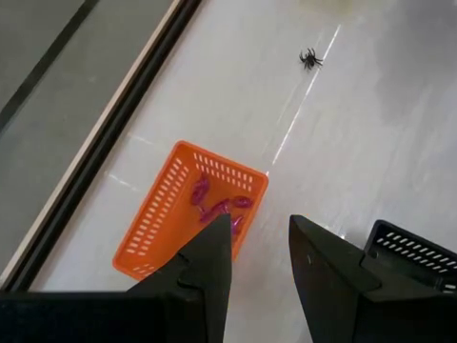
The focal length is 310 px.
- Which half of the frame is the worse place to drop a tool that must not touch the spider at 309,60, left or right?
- Right
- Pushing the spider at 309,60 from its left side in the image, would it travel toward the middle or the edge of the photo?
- The edge
